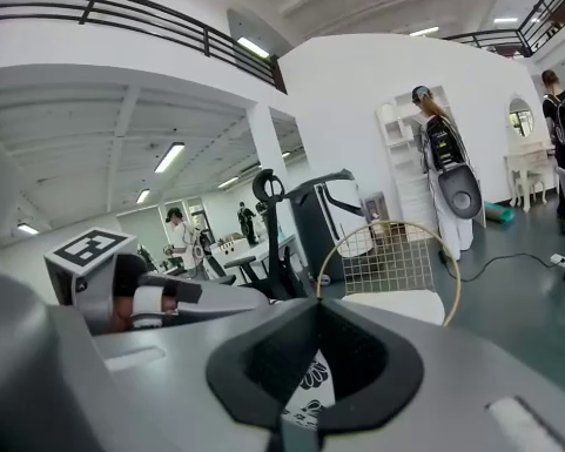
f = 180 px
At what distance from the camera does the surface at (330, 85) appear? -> 222.9 cm
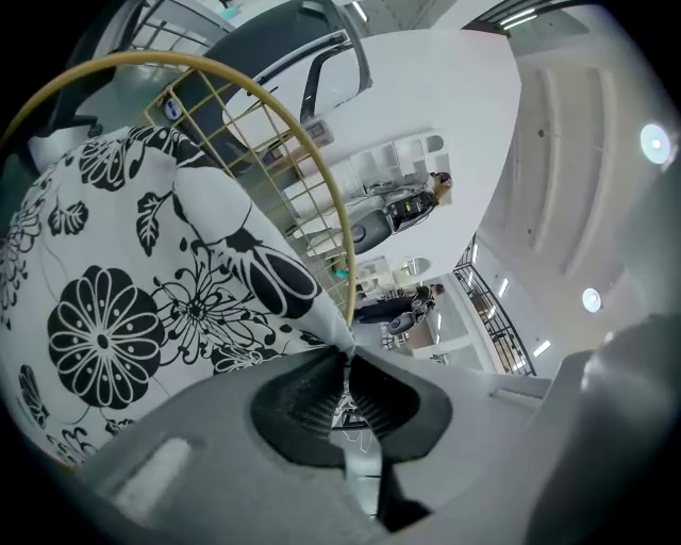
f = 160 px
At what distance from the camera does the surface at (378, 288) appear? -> 278.0 cm
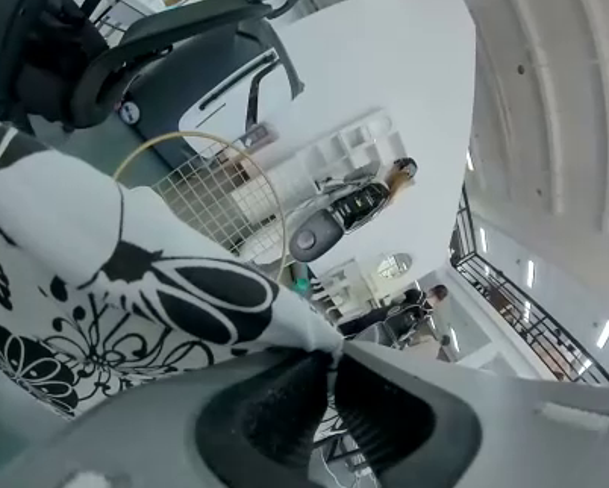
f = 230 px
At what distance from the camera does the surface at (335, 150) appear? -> 233.5 cm
